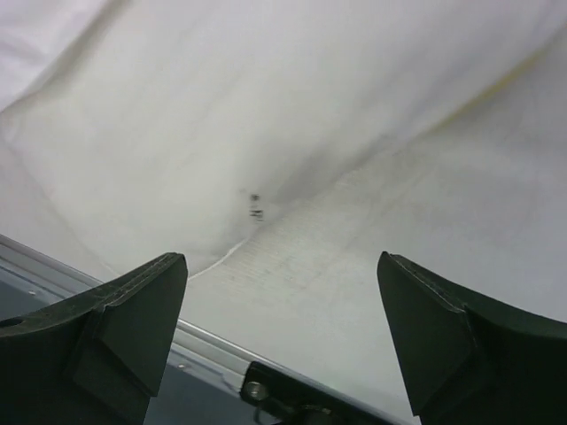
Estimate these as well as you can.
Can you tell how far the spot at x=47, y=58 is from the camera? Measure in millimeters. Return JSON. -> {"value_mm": 198}
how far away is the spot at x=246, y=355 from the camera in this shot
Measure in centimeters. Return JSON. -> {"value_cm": 40.1}
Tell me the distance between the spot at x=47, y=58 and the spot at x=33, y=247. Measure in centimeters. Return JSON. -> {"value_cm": 34.1}
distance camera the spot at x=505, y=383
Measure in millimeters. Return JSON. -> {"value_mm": 65}
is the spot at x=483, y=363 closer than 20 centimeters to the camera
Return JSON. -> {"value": true}
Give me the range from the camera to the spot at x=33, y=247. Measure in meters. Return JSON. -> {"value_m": 0.448}
